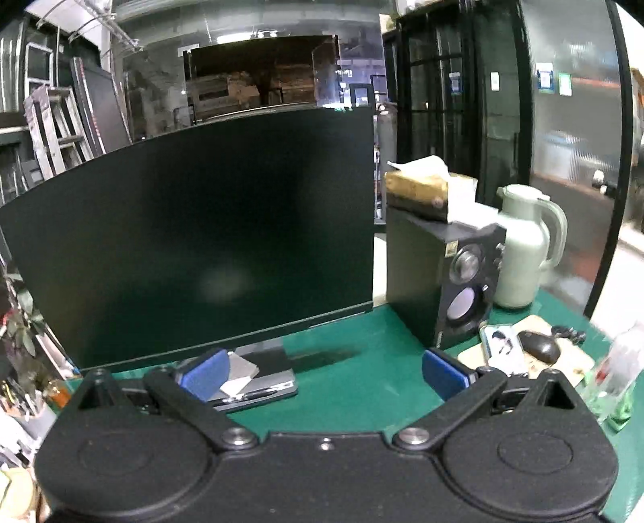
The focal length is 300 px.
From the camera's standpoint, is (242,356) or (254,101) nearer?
(242,356)

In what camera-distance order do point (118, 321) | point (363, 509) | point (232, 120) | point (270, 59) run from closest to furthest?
point (363, 509) → point (232, 120) → point (118, 321) → point (270, 59)

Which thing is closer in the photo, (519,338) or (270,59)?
(519,338)

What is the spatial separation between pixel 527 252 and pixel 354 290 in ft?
1.199

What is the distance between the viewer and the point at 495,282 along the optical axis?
0.492 m

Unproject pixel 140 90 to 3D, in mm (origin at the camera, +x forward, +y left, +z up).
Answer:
(2045, 1794, 1802)

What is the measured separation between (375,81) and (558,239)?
2795mm

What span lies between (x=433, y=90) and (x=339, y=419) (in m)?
2.328

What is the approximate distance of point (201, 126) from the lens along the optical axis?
28.4 cm

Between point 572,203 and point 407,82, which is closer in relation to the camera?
point 572,203

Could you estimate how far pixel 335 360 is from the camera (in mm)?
541

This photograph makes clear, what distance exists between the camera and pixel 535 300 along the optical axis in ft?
1.966

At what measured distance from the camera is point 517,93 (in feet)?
3.930

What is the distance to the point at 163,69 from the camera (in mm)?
2018

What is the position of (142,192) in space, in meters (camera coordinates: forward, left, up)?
(0.295, 0.217, 0.100)

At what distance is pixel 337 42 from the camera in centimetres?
230.9

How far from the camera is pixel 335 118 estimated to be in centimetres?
32.8

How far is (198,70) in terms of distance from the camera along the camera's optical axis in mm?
2135

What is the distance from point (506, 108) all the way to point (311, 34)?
205.3 cm

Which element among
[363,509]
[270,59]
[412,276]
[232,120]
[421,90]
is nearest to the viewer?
[363,509]

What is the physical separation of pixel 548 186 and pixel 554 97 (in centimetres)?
50.2

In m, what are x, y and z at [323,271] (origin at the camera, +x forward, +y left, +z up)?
(0.427, 0.005, 0.008)

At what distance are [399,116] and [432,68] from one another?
696 mm
